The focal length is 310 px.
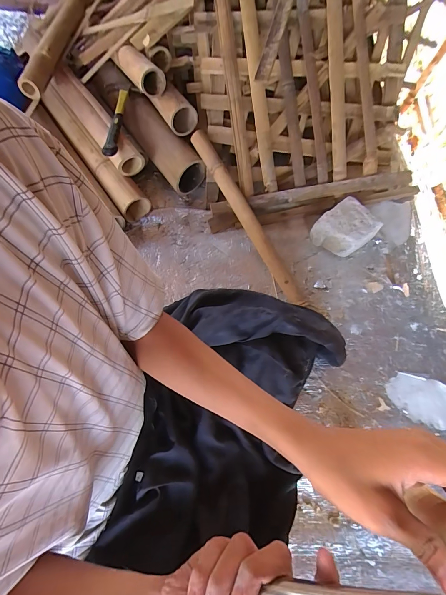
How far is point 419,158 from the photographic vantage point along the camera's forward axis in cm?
170.5

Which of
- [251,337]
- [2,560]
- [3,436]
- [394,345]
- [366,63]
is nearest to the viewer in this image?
[3,436]

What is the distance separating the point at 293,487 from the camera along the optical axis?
0.59 meters

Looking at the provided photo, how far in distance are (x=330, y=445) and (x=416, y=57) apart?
2.60m

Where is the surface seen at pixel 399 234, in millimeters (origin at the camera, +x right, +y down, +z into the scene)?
(486, -172, 864)

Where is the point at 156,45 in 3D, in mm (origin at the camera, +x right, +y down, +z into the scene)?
(-165, -614, 770)

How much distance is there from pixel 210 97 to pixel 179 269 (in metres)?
0.44

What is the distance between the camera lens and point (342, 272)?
2.652ft

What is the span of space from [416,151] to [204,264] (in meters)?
1.57

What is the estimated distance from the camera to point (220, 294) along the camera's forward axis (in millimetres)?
628

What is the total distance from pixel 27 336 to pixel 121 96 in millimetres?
852

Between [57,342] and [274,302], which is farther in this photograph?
[274,302]

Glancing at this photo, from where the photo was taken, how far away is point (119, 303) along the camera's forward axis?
324 mm

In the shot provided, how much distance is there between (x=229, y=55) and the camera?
803 millimetres

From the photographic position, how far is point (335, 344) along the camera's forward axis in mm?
596

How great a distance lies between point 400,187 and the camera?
881mm

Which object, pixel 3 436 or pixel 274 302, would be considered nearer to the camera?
pixel 3 436

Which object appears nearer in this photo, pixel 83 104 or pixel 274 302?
pixel 274 302

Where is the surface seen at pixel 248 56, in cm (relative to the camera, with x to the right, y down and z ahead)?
(6.4, -60.5, 79.9)

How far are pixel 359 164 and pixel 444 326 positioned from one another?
1.547 feet

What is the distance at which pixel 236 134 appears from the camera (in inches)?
30.97

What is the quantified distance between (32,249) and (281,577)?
304mm

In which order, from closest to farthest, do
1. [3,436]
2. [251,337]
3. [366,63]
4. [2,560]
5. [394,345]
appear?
[3,436]
[2,560]
[251,337]
[394,345]
[366,63]
